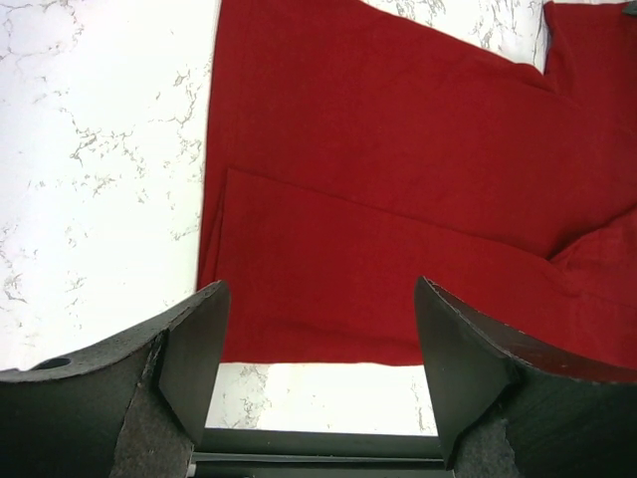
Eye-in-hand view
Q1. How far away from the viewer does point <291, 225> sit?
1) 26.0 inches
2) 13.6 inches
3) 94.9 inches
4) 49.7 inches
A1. 2

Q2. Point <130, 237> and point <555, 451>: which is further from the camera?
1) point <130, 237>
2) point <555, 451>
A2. 1

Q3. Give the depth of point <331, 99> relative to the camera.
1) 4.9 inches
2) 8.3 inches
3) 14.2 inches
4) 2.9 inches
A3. 3

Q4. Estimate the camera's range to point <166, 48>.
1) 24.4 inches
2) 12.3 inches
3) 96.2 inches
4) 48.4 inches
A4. 2

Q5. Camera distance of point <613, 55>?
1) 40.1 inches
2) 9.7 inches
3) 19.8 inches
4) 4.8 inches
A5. 3

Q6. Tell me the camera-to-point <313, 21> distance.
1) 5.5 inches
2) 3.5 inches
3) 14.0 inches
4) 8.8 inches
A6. 3

